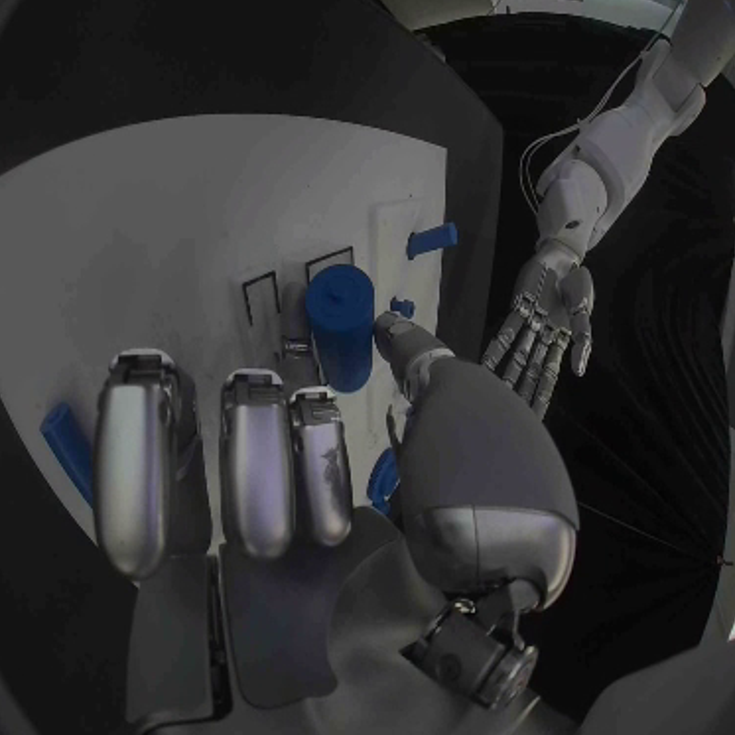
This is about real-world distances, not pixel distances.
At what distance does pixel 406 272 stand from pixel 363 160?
10.1 centimetres

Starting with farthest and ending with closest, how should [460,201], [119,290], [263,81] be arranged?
[460,201] → [263,81] → [119,290]

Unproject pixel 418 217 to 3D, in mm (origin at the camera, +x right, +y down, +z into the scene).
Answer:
(53, -121, 251)

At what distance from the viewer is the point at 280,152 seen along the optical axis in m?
0.123

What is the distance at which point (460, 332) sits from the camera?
469 mm

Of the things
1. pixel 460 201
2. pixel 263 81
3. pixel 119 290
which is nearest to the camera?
pixel 119 290

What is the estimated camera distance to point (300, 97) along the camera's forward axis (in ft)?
0.399

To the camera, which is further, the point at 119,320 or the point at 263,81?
the point at 263,81

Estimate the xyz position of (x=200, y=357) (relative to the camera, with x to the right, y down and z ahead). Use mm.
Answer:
(-83, -3, 117)

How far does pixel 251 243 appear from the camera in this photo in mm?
126

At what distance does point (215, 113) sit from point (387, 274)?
16.3cm

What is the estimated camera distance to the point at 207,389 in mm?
124

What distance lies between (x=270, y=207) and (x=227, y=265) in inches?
1.40

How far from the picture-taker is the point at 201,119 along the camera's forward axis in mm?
86

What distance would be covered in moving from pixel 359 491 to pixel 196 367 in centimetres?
22.7

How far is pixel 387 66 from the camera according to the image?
167mm

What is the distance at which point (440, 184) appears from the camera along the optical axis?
28.2 cm

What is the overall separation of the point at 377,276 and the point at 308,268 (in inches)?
3.37

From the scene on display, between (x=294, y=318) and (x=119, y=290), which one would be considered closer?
(x=119, y=290)

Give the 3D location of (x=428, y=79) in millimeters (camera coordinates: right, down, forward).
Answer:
(69, -247, 218)

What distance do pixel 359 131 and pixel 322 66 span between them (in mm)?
48

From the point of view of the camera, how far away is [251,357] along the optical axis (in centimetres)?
14.0

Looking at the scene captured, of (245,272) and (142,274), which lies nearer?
(142,274)
